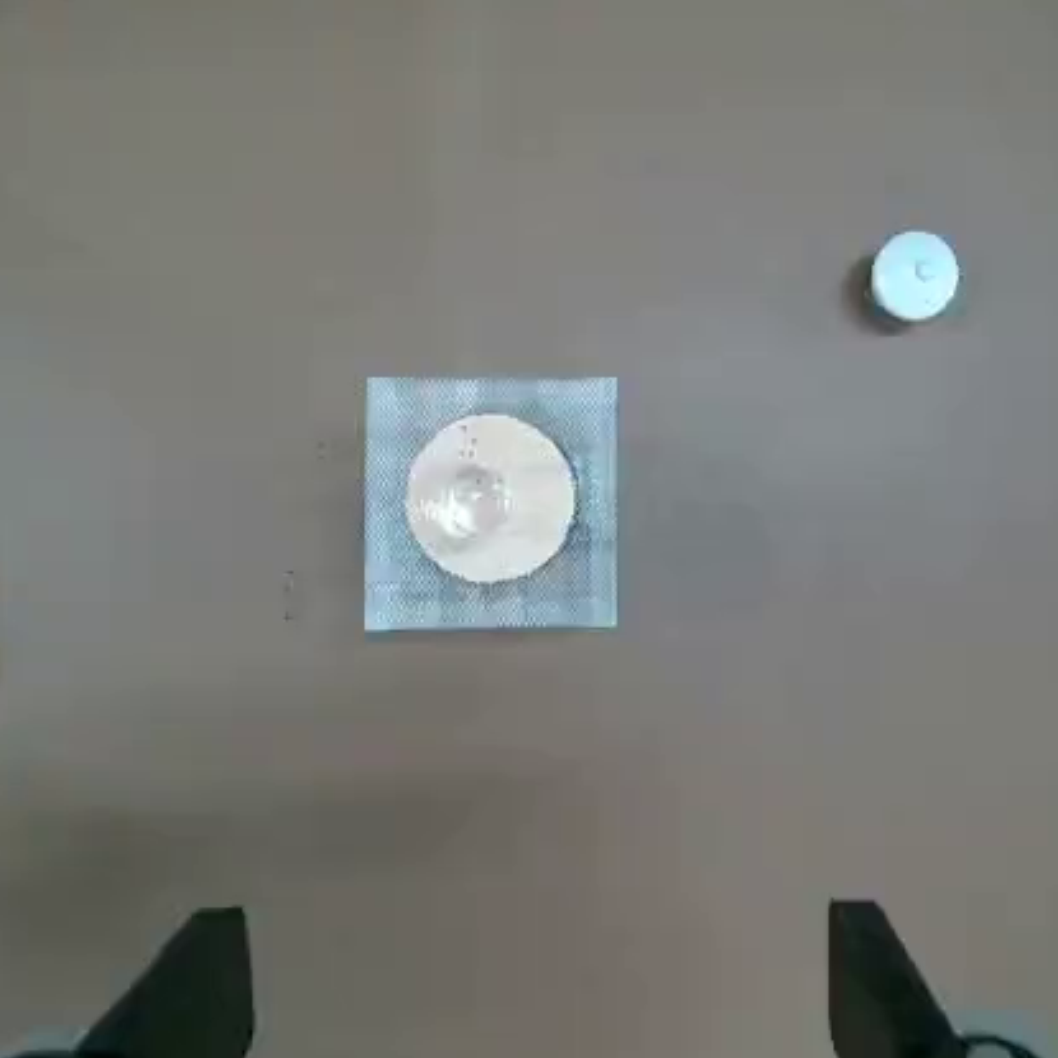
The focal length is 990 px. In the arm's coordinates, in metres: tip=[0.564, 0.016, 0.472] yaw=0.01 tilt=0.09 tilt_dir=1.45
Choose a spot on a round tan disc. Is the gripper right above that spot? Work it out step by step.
Round tan disc: pixel (488, 485)
Going straight down, the gripper lands at: (583, 633)
Offset right in the image ≈ -0.045 m
Offset up in the image ≈ 0.086 m
Image right, in the arm's axes = (cos(yaw), sin(yaw)) = (cos(0.01), sin(0.01)) = (1.000, 0.010)
Image up, in the arm's axes = (-sin(yaw), cos(yaw)) = (-0.010, 1.000)
Move = offset right × image right + offset up × image up = -0.045 × (1.000, 0.010) + 0.086 × (-0.010, 1.000) = (-0.046, 0.086) m
Target = tip + move = (0.564, 0.016) + (-0.046, 0.086) = (0.518, 0.102) m
Distance to move = √((-0.046)² + 0.086²) = 0.098 m
Lined up (within 0.02 m)? 0.098 ≥ 0.02, so no
